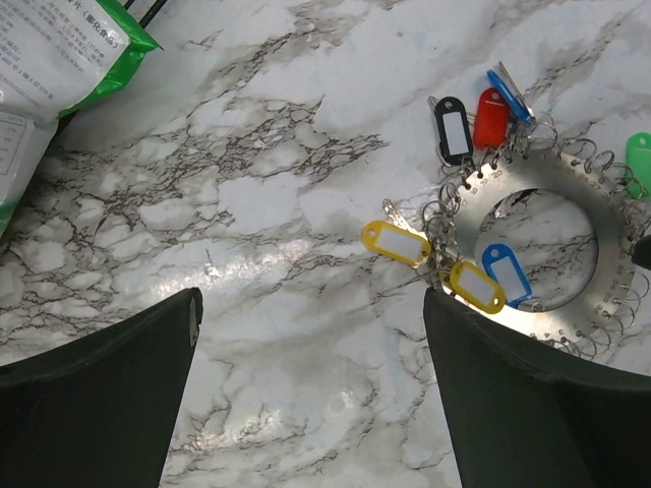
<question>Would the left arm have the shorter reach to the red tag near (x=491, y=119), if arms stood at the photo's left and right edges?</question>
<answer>no</answer>
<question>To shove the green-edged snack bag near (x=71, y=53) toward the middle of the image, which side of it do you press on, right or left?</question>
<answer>left</answer>
